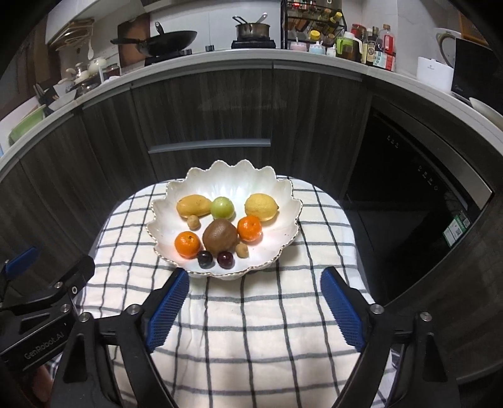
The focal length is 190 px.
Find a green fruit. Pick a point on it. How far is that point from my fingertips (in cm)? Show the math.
Where the fingertips would meet: pixel (256, 268), depth ≈ 12.9 cm
Green fruit: pixel (222, 208), depth ≈ 37.3 cm
Forward = object depth - fingertip depth = 37.3 - 12.9 = 24.4 cm
Right of the fingertips ≈ -6.3 cm
Down from the fingertips ≈ -5.1 cm
Straight-line distance = √(forward² + right² + down²) = √(24.4² + (-6.3)² + (-5.1)²) = 25.7 cm
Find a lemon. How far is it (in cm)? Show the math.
Position in the image: (262, 206)
Edges: (246, 199), (276, 214)
Span in pixels = √((276 - 246)² + (214 - 199)²) = 34 px
True span ≈ 6.3 cm
Distance = focal length × true span / span in pixels = 190 × 6.3 / 34 = 35.2 cm
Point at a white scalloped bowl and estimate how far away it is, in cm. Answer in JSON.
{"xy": [277, 188], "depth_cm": 40.4}
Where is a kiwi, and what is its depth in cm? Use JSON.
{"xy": [220, 236], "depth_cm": 31.8}
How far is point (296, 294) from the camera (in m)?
0.296
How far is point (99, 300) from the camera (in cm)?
26.4
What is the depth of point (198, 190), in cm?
43.4
